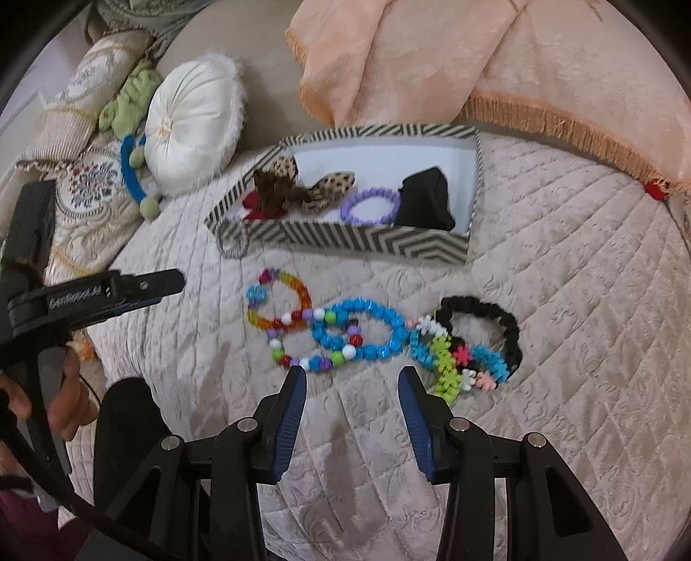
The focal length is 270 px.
checking depth order, the white round pillow at (189, 125) or the striped tray at (401, 246) nearer the camera?
Answer: The striped tray.
For the leopard-print bow at (332, 185) and the black scrunchie at (488, 319), how much farther from the camera is the first? No need to be exact.
Answer: 12 cm.
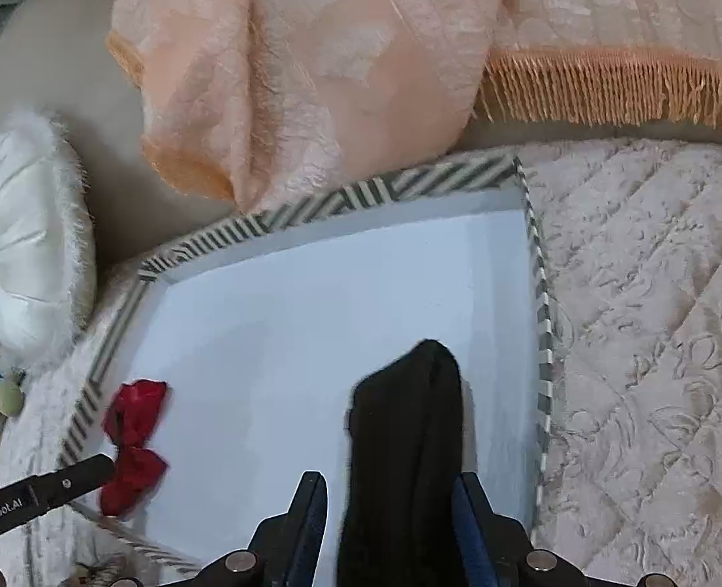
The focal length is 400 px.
checking depth order, point (309, 150) or the peach fringed pillow at (313, 50) nearer the camera?
Answer: The peach fringed pillow at (313, 50).
For point (589, 196) and point (512, 540), how much farther from the camera is the first? No need to be exact.
Answer: 14 cm.
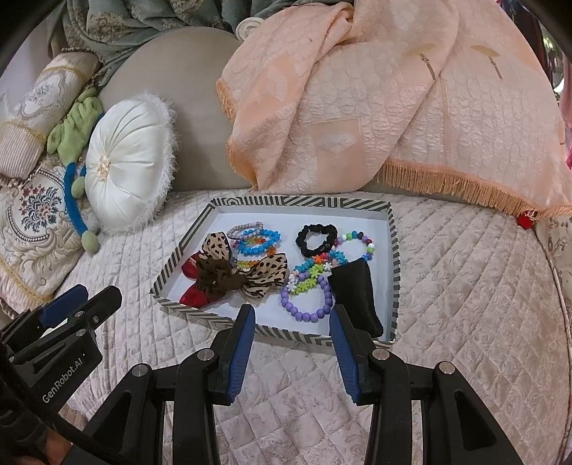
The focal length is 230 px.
checking depth order, the black pouch at (357, 294) or the leopard bow at (267, 274) nearer the camera?
Answer: The black pouch.
For the striped-rim tray at (394, 250) and point (419, 331), how much farther from the camera is the first? No need to be exact.
Answer: 6 cm.
